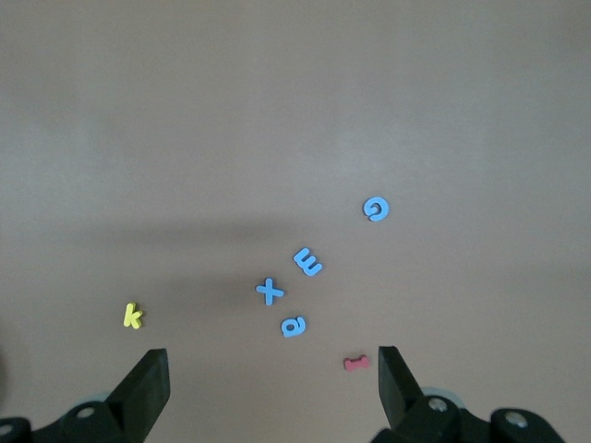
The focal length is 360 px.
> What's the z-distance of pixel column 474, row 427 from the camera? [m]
Its depth is about 0.100 m.
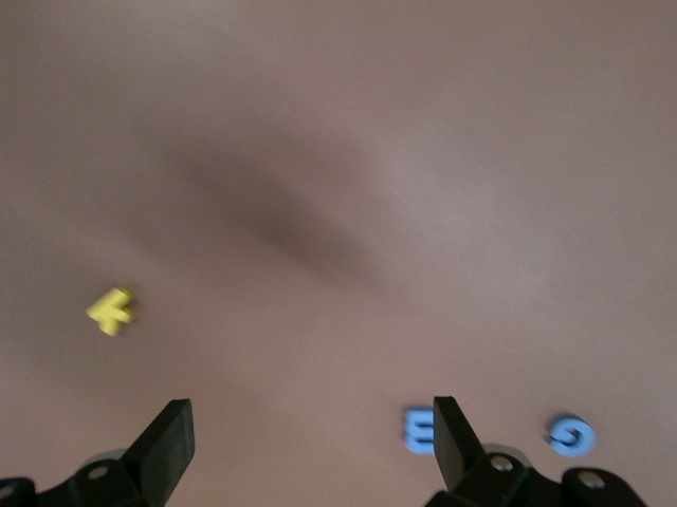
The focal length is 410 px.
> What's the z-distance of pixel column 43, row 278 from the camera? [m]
Its depth is about 0.313 m.
